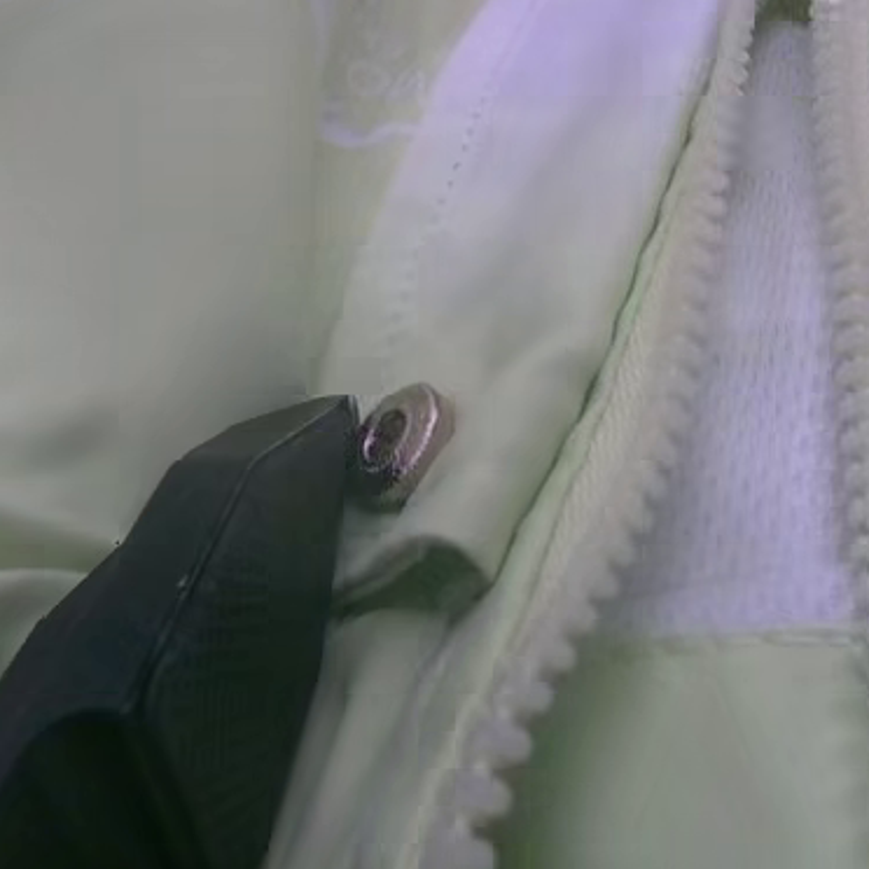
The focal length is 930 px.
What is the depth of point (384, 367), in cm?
9.7
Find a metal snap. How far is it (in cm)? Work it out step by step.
Pixel: (405, 433)
Edge pixels: (360, 498), (433, 390)
Size in the image = sqrt((433 - 360)^2 + (498 - 390)^2) = 130 px
Real size ≈ 1.2 cm
Depth = focal length * real size / size in the image = 930 * 1.2 / 130 = 8.6 cm
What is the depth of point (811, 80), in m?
0.11
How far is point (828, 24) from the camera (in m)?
0.10
